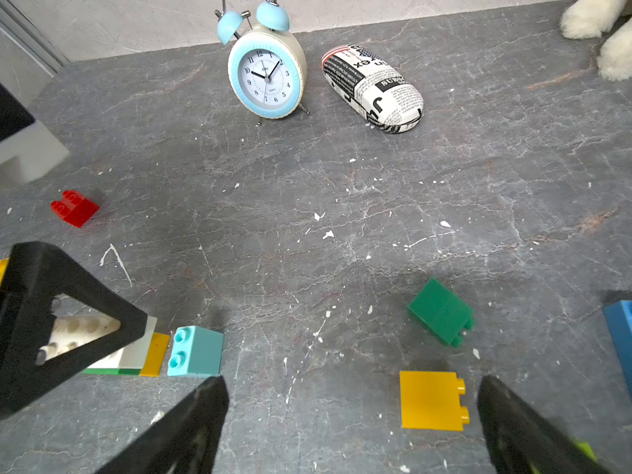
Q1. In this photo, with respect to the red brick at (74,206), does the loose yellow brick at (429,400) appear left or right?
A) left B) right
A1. B

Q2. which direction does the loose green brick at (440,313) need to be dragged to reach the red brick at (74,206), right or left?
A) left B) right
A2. A

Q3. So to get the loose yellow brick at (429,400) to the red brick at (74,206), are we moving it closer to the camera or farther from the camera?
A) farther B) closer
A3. A

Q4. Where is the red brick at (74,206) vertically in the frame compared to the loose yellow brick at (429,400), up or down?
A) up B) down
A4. A

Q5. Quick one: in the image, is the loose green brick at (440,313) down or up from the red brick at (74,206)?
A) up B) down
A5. B

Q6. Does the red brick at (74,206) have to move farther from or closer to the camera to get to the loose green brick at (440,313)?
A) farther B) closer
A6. B

